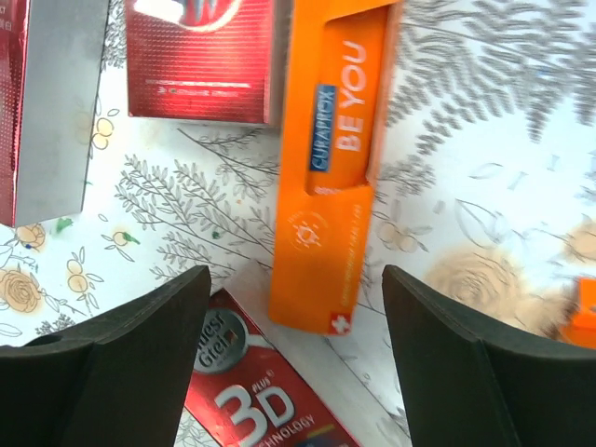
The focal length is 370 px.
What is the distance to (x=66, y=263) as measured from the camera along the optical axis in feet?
0.681

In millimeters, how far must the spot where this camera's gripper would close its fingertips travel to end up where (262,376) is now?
46

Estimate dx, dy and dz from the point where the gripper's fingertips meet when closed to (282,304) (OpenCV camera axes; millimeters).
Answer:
(-5, 13, 1)

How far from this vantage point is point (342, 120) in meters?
0.137

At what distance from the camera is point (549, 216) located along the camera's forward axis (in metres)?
0.156

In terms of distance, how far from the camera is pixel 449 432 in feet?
0.277

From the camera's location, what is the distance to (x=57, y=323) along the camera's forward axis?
0.219m

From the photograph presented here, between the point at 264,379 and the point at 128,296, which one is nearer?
the point at 264,379

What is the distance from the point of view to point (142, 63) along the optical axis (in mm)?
134

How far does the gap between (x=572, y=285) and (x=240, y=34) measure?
0.173 metres

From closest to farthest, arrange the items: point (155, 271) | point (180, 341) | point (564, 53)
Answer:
point (180, 341) → point (564, 53) → point (155, 271)

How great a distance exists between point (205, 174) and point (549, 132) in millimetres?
154

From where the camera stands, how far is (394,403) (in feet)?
0.622

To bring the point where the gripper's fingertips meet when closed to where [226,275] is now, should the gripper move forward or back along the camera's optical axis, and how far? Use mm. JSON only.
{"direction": "forward", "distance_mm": 41}

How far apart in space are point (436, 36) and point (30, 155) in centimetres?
17.9

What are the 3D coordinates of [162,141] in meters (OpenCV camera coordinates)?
(-0.067, -0.043, 0.181)

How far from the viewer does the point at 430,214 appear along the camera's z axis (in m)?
0.165

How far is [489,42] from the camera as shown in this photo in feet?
0.480

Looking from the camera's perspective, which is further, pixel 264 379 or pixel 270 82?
pixel 264 379

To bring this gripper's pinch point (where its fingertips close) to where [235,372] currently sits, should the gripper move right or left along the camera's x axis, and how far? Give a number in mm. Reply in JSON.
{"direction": "left", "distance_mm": 25}

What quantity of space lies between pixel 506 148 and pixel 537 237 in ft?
0.137

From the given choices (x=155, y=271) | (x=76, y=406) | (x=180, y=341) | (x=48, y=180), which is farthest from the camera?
(x=155, y=271)

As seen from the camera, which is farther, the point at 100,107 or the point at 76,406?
the point at 100,107

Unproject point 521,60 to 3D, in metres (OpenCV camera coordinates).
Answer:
(0.090, -0.067, 0.146)

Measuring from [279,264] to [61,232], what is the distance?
0.453 feet

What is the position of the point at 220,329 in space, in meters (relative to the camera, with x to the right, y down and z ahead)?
(-0.032, 0.042, 0.151)

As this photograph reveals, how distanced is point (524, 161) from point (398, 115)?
0.057m
